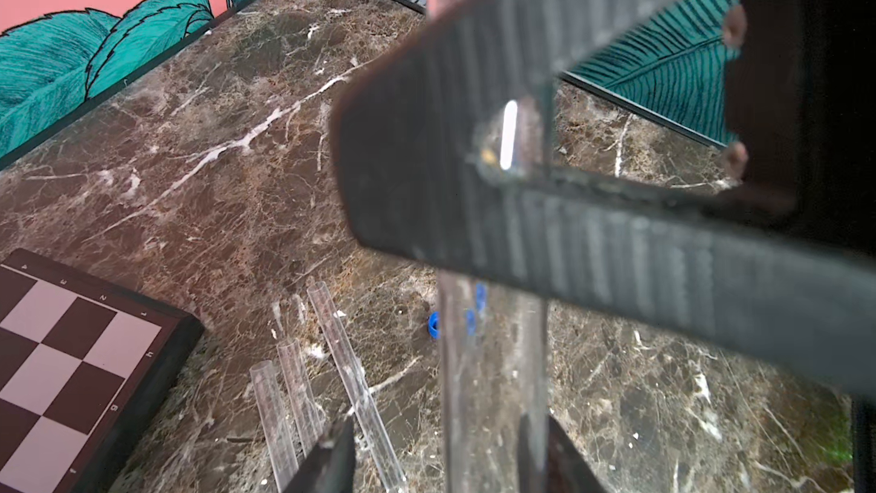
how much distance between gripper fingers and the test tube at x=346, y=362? approx 0.224 m
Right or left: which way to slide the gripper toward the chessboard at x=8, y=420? I'm going with left.
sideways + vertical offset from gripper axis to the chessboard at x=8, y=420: Move 0.253 m to the left and 0.128 m down.
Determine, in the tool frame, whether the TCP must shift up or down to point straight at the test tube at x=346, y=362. For pointing at the test tube at x=346, y=362, the required vertical shift in the gripper's own frame is down.
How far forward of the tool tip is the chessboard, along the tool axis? The chessboard is 0.098 m ahead.
